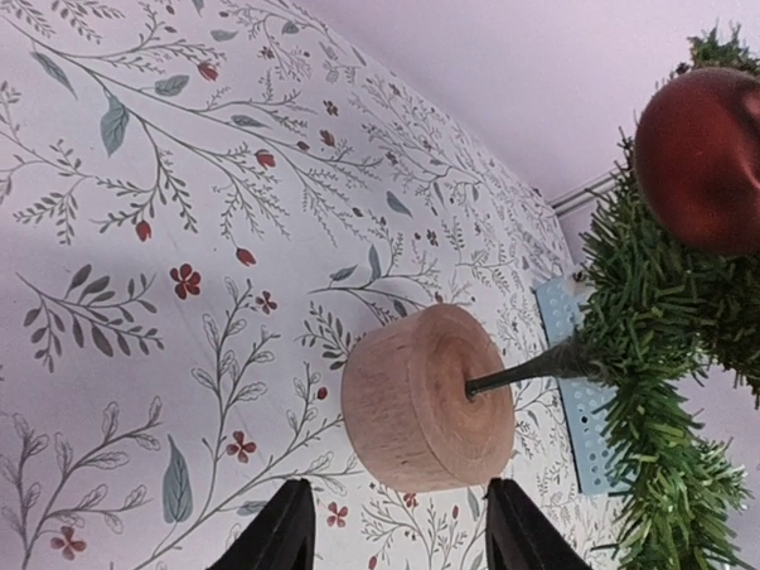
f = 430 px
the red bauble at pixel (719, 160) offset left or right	Right by 0.072 metres
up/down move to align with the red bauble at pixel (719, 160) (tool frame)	Up by 0.079 metres
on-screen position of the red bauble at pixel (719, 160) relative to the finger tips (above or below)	Above
